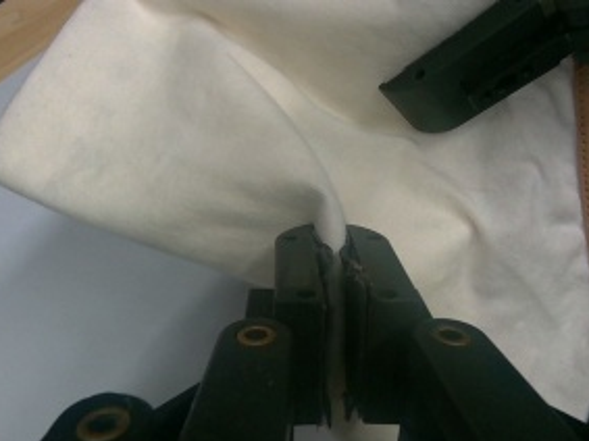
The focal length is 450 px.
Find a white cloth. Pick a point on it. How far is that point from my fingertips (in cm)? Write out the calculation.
Where the fingertips would meet: pixel (323, 279), depth ≈ 11.4 cm
White cloth: pixel (200, 127), depth ≈ 11.3 cm
Forward = object depth − fingertip depth = 11.3 − 11.4 = -0.1 cm
Right of the fingertips ≈ -3.1 cm
Down from the fingertips ≈ -3.8 cm
Distance = √(forward² + right² + down²) = √((-0.1)² + (-3.1)² + (-3.8)²) = 4.9 cm
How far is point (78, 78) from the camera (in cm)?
11.7
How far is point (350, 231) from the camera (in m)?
0.103
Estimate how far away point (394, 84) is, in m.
0.112
